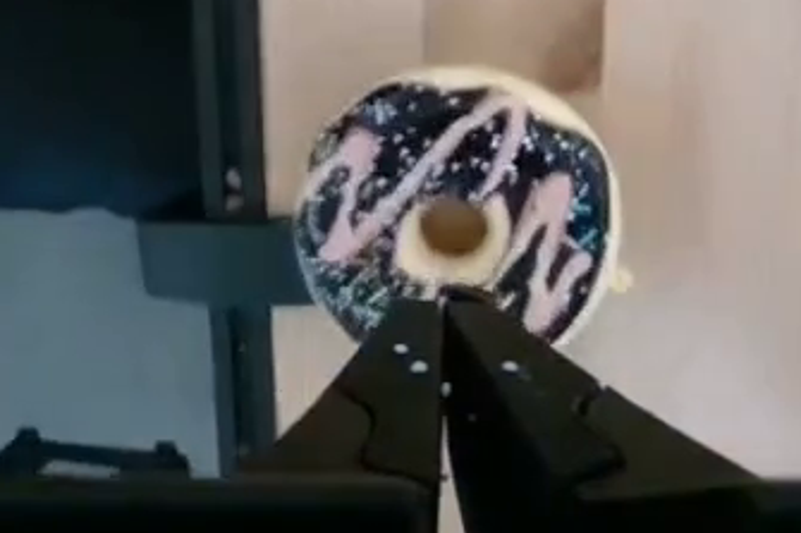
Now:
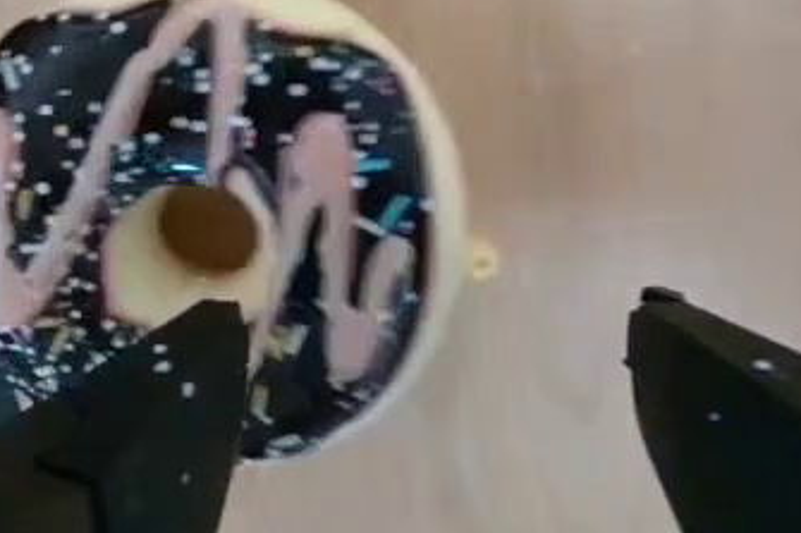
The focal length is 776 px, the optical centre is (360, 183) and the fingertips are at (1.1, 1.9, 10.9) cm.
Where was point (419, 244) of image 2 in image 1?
[597, 259]
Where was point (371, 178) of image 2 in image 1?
[578, 215]
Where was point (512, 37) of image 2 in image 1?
[669, 145]
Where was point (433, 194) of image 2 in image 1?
[609, 231]
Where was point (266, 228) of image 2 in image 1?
[502, 232]
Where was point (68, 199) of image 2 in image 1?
[395, 191]
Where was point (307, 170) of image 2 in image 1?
[542, 203]
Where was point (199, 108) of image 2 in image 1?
[489, 155]
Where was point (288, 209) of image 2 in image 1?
[524, 223]
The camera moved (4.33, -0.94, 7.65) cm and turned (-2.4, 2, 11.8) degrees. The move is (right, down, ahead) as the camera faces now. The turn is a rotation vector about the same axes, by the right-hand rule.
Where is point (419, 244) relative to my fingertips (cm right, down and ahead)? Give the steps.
In image 1: (597, 259)
Lens distortion: small
Without the rotation = (597, 259) rotated by (2.4, -2, -11.8) degrees = (574, 179)
Parallax in x = 574 − 419 = 155 px
Pixels from centre = 574 − 360 = 214 px
Depth = (focal length × move right − pixels from centre × move ahead) / parallax = (776 × 4.33 − 214 × 7.65) / 155 = (3360.08 − 1637.1) / 155 = 1722.98 / 155 = 11.1 cm
Right of the camera = (x − centre x) × depth / focal length = (419 − 360) × 11.1 / 776 = 0.8 cm
Down from the camera = (y − centre y) × depth / focal length = (244 − 183) × 11.1 / 776 = 0.9 cm
From the fingertips = (right, down, depth) − fingertips = (0.8, 0.9, 11.1) − (1.1, 1.9, 10.9) = (-0.3, -1.0, 0.2) cm
Would closing now pinch that exact spot? maybe
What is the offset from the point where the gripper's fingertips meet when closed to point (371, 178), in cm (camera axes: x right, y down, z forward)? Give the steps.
In image 1: (578, 215)
Lens distortion: small
Without the rotation = (578, 215) rotated by (2.4, -2, -11.8) degrees = (548, 140)
Parallax in x = 548 − 371 = 177 px
Pixels from centre = 548 − 360 = 188 px
Depth = (focal length × move right − pixels from centre × move ahead) / parallax = (776 × 4.33 − 188 × 7.65) / 177 = (3360.08 − 1438.2) / 177 = 1921.88 / 177 = 10.9 cm
Right of the camera = (x − centre x) × depth / focal length = (371 − 360) × 10.9 / 776 = 0.2 cm
Down from the camera = (y − centre y) × depth / focal length = (178 − 183) × 10.9 / 776 = -0.1 cm
From the fingertips = (right, down, depth) − fingertips = (0.2, -0.1, 10.9) − (1.1, 1.9, 10.9) = (-0.9, -2.0, 0.0) cm
Would closing now pinch that exact spot? no
